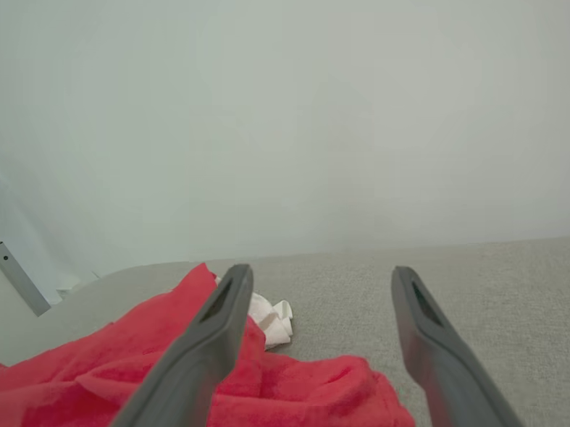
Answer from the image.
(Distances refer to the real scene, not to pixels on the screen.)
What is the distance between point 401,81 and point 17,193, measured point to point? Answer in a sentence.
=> The distance is about 1122mm.
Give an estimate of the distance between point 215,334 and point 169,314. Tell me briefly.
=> 177mm
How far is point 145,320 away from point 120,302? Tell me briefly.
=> 269mm
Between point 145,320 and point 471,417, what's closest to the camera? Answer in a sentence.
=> The nearer one is point 471,417.
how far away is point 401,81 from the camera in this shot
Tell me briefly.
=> Roughly 528mm from the viewpoint.
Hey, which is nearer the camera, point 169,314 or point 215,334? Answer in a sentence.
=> Point 215,334 is in front.
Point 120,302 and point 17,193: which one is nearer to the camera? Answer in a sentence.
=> Point 120,302 is nearer the lens.
